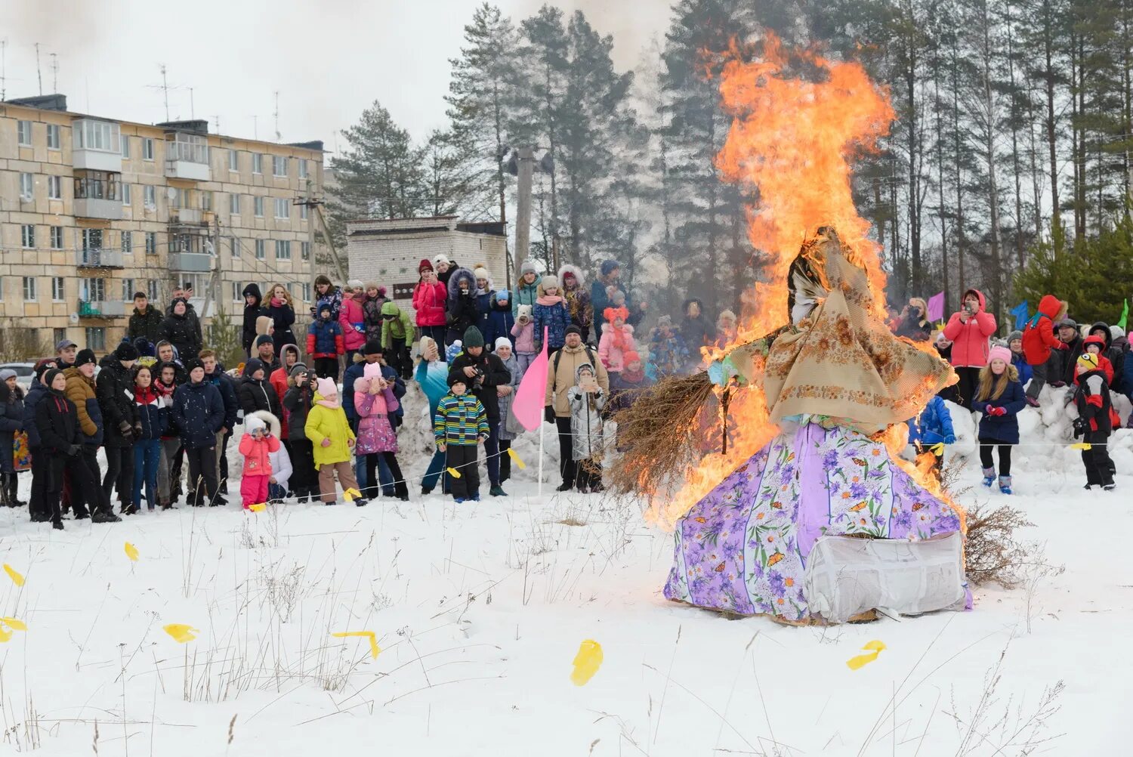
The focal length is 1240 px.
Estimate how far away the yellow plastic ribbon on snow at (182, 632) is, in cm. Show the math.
Edge pixels: (162, 628), (197, 632)
Real size ≈ 19.5 cm
Apparent size = √((197 − 162)² + (632 − 628)²) = 35 px
Distance = focal length × real size / apparent size = 1240 × 19.5 / 35 = 690.9 cm
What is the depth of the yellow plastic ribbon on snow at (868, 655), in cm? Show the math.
Edge pixels: (851, 669), (882, 641)
Real size ≈ 20.4 cm
Apparent size = √((882 − 851)² + (669 − 641)²) = 42 px
Distance = focal length × real size / apparent size = 1240 × 20.4 / 42 = 602.3 cm
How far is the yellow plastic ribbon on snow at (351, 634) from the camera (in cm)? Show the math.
Edge pixels: (333, 633), (377, 657)
Real size ≈ 25.0 cm
Apparent size = √((377 − 333)² + (657 − 633)²) = 50 px
Distance = focal length × real size / apparent size = 1240 × 25.0 / 50 = 620.0 cm
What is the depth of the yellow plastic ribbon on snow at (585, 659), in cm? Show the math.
Edge pixels: (596, 641), (577, 686)
Real size ≈ 24.5 cm
Apparent size = √((596 − 577)² + (686 − 641)²) = 49 px
Distance = focal length × real size / apparent size = 1240 × 24.5 / 49 = 620.0 cm
